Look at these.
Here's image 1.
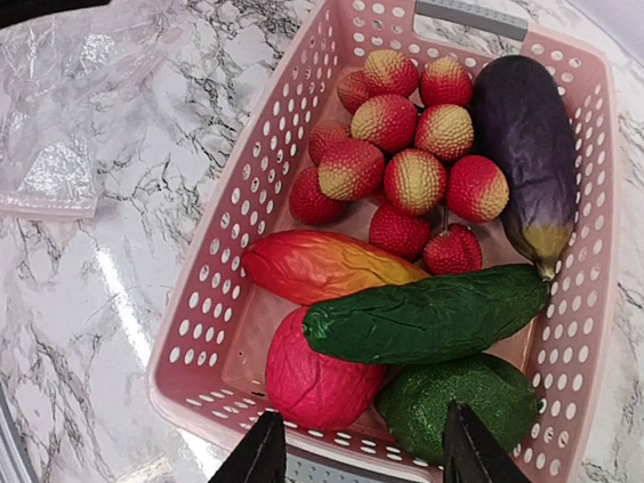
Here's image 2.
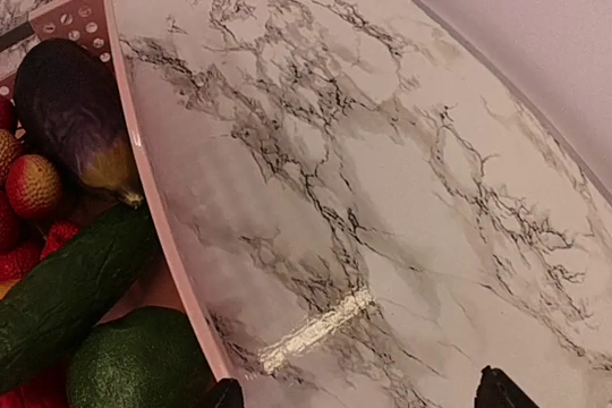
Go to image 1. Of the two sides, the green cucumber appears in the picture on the right.
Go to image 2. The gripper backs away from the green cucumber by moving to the right.
